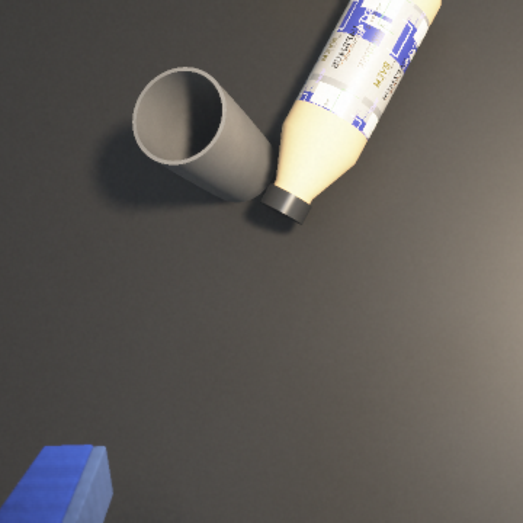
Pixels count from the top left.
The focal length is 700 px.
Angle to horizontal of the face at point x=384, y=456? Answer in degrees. Approximately 0°.
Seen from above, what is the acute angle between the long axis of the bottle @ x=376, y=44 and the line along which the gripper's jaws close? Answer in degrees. Approximately 59°.
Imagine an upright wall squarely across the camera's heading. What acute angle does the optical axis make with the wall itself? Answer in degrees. Approximately 20°.
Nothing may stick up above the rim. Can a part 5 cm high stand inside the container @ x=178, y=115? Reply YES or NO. YES.
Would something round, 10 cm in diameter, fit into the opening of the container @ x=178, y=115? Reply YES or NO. NO.
